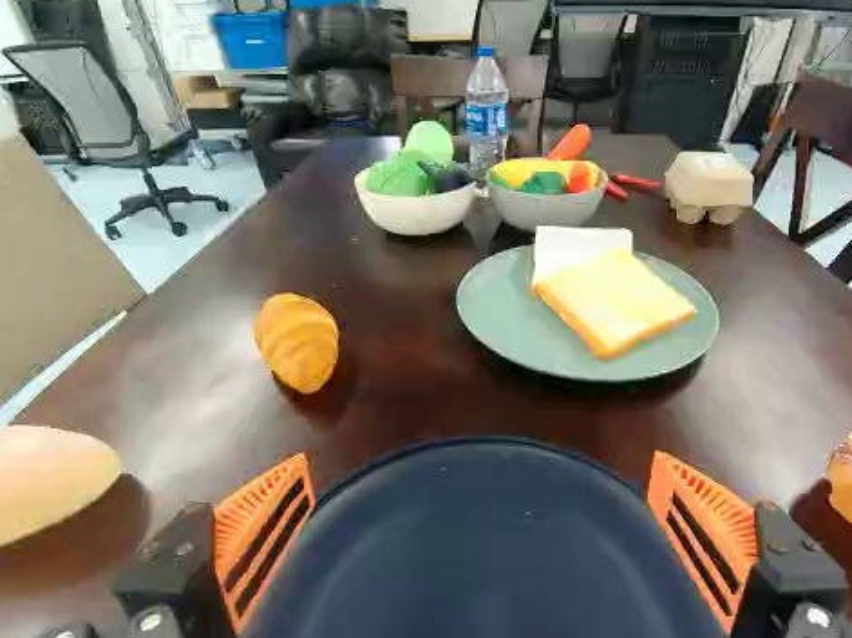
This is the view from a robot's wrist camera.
The physical width of the golden croissant near (299, 344) comes out to 8.2 cm.
From the camera's viewpoint, the farther of the empty dark blue plate near (482, 635) and the green plate near (500, 317) is the green plate.
From the camera's viewpoint, the closer of the golden croissant near (299, 344) and the pale roll near (4, 496) is the pale roll.
